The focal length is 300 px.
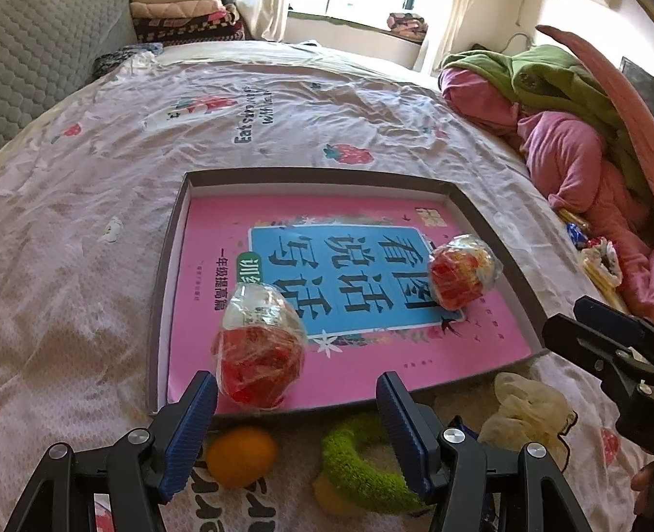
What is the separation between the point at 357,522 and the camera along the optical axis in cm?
11.9

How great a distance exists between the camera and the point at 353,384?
177 millimetres

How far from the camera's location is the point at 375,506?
97 mm

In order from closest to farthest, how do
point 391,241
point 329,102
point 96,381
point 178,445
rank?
1. point 178,445
2. point 96,381
3. point 391,241
4. point 329,102

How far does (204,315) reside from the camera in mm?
191

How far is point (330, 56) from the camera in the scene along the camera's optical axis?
3.582ft

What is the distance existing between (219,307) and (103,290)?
0.316ft

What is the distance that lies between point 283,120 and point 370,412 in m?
0.427

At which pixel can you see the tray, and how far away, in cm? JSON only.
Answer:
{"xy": [168, 275], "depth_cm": 18.9}

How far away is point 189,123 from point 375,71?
3.055 feet

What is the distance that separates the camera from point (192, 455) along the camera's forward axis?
72 millimetres

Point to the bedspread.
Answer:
[37,256]

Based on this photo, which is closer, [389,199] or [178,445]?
[178,445]

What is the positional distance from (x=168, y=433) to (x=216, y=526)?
93mm

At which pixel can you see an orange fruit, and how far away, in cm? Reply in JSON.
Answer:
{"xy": [241, 456], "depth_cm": 11.6}

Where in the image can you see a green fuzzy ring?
(362, 470)

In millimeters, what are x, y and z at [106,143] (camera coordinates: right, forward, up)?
(-300, 310, 184)

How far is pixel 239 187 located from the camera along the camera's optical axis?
28.2 cm

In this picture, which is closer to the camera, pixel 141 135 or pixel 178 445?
pixel 178 445

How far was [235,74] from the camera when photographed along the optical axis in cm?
58.0

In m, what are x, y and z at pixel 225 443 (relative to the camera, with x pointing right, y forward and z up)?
(-0.048, 0.119, -0.084)

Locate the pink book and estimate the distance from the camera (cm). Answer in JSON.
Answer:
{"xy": [353, 369], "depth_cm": 18.4}
